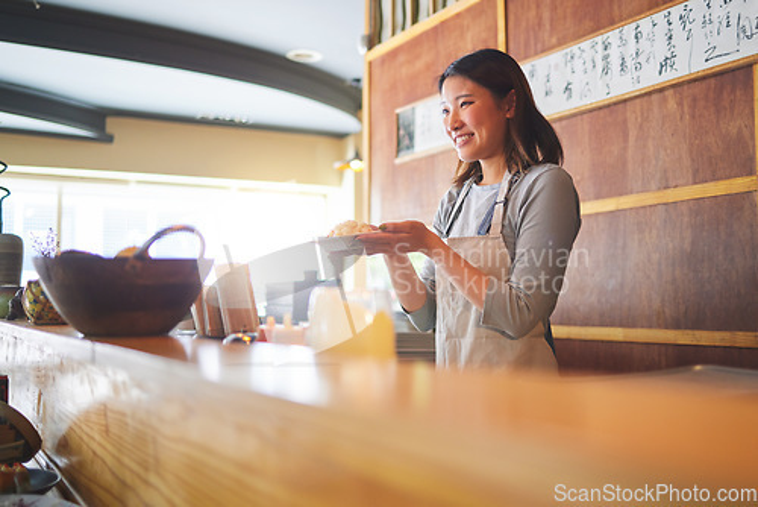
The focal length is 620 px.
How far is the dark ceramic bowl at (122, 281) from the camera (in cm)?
122.1
